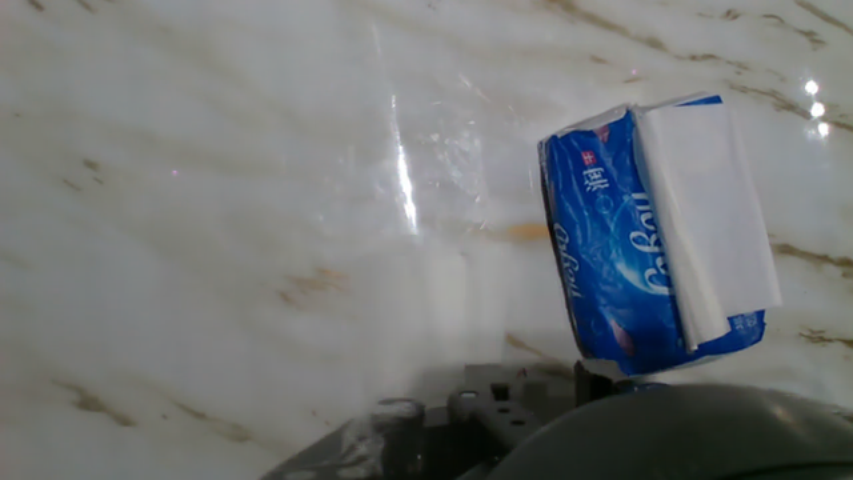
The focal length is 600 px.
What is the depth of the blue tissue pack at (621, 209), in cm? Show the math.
Real span: about 14.2 cm
Opposite edges: (585, 122), (685, 363)
Apparent span = sqrt((685 - 585)^2 + (363 - 122)^2) = 261 px
Depth = focal length * real span / apparent span = 600 * 14.2 / 261 = 32.6 cm
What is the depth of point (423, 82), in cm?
37.5
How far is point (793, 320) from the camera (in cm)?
37.4
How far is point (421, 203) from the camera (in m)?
0.372
